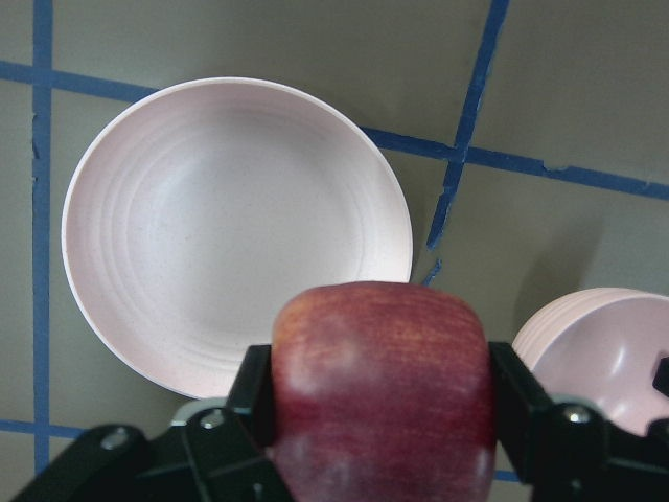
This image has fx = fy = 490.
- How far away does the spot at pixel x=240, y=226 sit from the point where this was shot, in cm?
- 29.5 cm.
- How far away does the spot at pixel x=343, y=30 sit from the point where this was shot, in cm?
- 26.7 cm.
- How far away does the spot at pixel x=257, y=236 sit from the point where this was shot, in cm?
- 29.8 cm.
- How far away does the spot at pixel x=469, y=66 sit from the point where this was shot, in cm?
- 27.8 cm.
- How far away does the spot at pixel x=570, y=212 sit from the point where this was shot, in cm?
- 31.2 cm.
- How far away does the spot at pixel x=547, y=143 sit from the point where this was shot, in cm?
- 29.6 cm.
